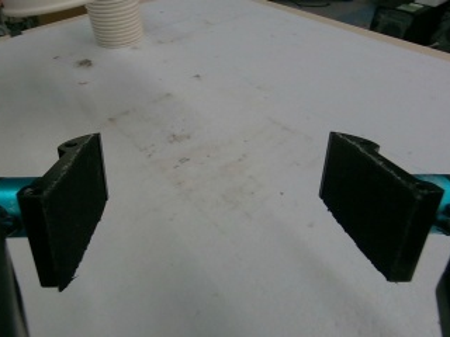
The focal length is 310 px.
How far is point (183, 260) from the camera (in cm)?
19.2
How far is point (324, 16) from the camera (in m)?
2.258
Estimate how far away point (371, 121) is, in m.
0.281
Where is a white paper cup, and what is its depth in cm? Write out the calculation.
Position in the image: (114, 14)
Opposite edges: (92, 23), (141, 23)
Size in pixels = 141 − 92 = 49 px
Real size ≈ 6.8 cm
Depth = focal length × real size ÷ size in pixels = 310 × 6.8 ÷ 49 = 43.0 cm
